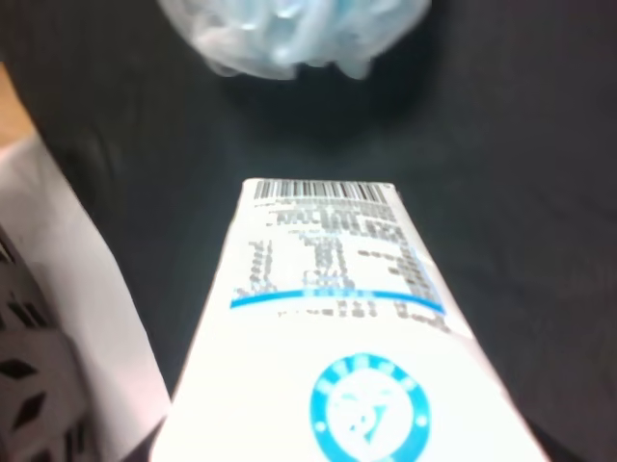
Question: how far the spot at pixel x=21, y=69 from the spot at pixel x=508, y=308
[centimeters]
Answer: 33.3 cm.

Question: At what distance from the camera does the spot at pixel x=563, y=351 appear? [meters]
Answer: 0.310 m.

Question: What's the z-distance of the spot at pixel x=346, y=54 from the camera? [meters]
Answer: 0.309 m.

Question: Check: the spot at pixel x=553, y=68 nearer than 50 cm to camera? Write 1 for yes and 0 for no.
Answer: 1

